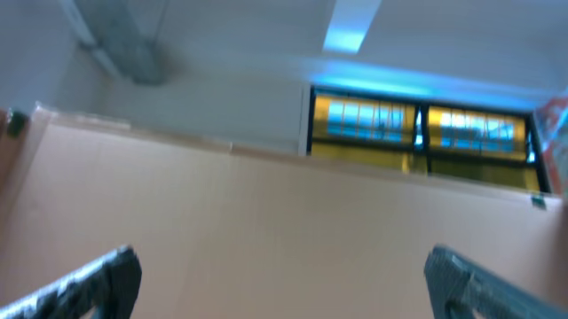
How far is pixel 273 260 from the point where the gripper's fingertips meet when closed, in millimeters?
657

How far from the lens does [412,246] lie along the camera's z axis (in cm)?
76.9

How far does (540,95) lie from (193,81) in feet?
9.917

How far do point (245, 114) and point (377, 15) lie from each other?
1.382 m

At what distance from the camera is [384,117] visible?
7.420ft

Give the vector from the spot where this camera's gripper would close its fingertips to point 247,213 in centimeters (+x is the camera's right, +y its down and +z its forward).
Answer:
(-9.4, 10.4, 64.3)

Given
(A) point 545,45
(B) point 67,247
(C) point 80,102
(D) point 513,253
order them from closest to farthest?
(B) point 67,247, (D) point 513,253, (C) point 80,102, (A) point 545,45

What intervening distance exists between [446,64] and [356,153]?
119.2 cm

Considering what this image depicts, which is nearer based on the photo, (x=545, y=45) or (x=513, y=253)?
(x=513, y=253)

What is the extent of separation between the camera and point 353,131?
2.201 m

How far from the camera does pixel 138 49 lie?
220.2cm

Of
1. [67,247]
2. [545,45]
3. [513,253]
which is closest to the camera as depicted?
[67,247]

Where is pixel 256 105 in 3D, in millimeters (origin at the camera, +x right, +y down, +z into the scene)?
(-234, -451, 2392)

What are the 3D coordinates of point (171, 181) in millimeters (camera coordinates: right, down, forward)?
(-288, 54, 737)

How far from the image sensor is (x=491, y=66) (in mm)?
2476

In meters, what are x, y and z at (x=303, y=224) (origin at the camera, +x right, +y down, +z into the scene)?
(0.051, 0.168, 0.750)

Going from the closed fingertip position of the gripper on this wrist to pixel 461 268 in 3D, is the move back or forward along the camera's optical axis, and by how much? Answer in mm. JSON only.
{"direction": "back", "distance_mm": 18}

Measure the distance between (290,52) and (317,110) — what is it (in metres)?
0.680

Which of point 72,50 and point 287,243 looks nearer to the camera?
point 287,243

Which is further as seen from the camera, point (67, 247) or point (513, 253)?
point (513, 253)

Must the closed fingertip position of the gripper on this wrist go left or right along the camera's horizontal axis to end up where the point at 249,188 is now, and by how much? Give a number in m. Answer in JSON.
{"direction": "left", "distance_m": 0.089}

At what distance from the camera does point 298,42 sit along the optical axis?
2.571m

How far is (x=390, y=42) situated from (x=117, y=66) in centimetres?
226.1

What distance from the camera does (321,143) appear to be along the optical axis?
2.168 metres

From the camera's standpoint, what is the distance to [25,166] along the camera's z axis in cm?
70.0

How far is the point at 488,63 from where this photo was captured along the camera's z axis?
8.120 feet

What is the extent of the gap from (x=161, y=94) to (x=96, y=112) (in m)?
0.489
